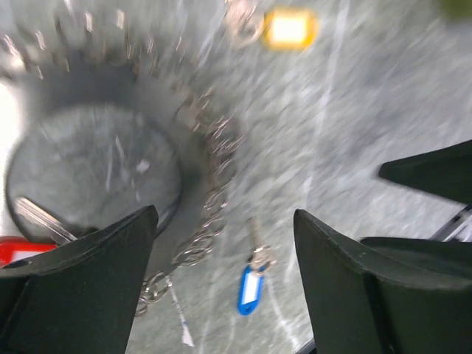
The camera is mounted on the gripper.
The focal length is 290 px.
For the slowest grab of the red tag at column 22, row 251, should the gripper parked at the right or left edge of the picture be used? right
If the photo is cropped starting at the lower edge, would the yellow-tagged key at column 289, row 30 be removed before the blue-tagged key at column 251, row 283? no
Rotating the picture 90 degrees counterclockwise, which would sit farther left, the yellow-tagged key at column 289, row 30 or the red tag at column 22, row 251? the yellow-tagged key
Would a gripper nudging the red tag at column 22, row 251 straight to the image's closest side edge push it right or left? left
